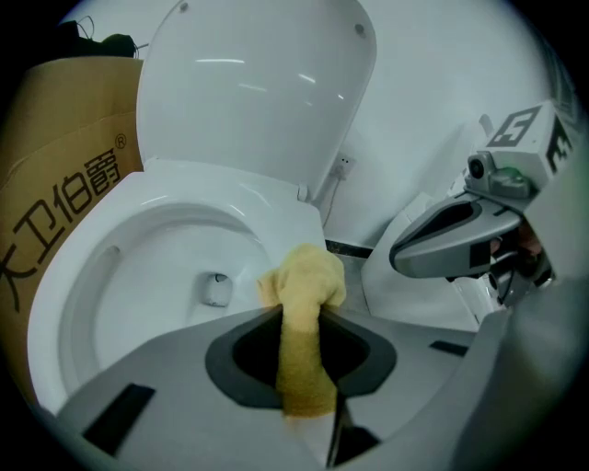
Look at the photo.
From the camera's point of view, is the seat located at (268, 207) more than 400mm away? True or false?
false
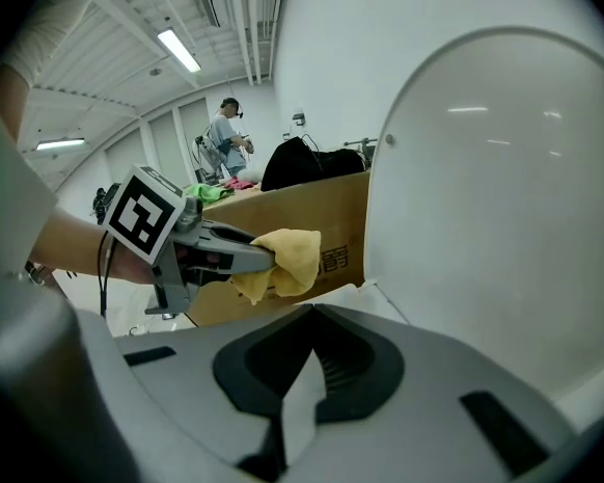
From the camera's point of view, is the person located at (227, 132) more than 2300mm away? True or false?
false
